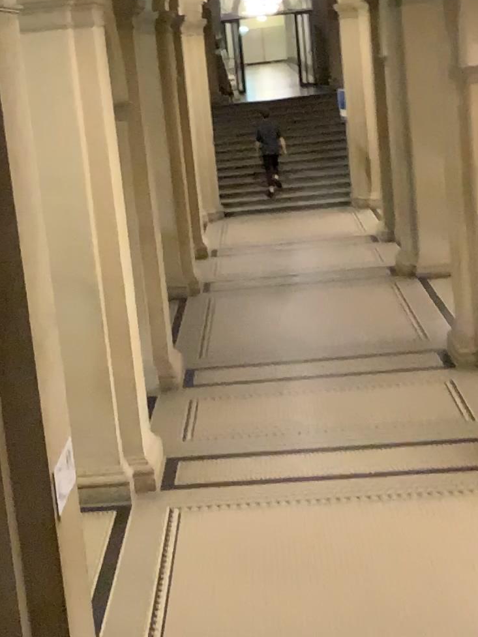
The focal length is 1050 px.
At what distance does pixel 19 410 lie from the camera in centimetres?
472

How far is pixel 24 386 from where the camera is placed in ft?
15.5

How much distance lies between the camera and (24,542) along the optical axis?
4794 mm

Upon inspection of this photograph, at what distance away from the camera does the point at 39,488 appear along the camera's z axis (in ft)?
15.9
